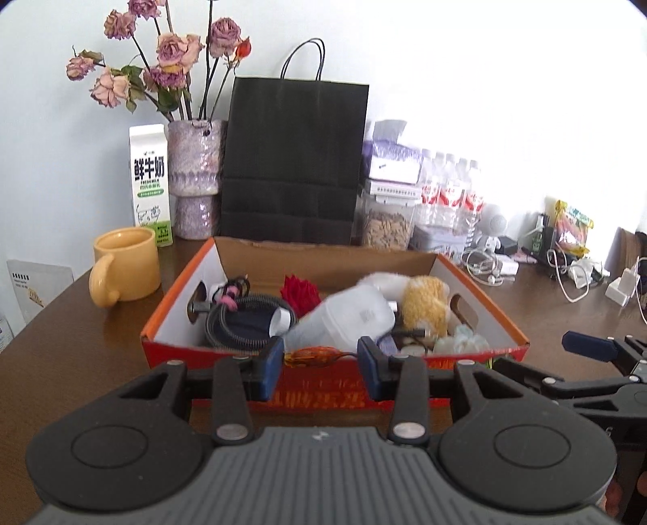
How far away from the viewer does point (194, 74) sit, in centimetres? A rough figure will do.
It's roughly 51 cm from the lens.
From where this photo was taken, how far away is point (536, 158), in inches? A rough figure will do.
Roughly 24 in from the viewpoint.
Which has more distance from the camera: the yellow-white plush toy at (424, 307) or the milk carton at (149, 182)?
The milk carton is more distant.
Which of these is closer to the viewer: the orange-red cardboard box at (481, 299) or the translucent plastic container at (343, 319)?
Looks like the translucent plastic container.
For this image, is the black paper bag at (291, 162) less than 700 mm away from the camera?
Yes.
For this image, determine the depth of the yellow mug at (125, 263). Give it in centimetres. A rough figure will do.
The depth is 32 cm.
